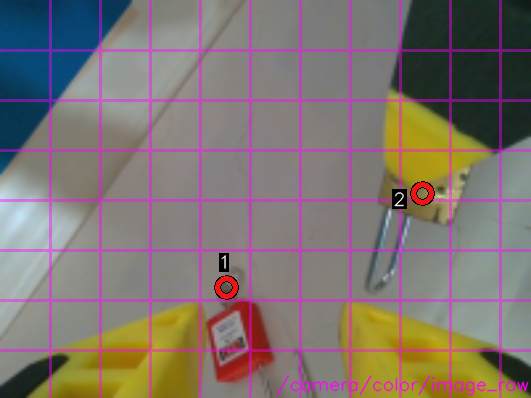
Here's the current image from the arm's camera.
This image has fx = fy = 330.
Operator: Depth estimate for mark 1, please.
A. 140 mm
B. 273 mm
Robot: B
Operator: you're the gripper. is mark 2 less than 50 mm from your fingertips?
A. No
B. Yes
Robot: A
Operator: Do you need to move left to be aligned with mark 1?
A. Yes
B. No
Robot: A
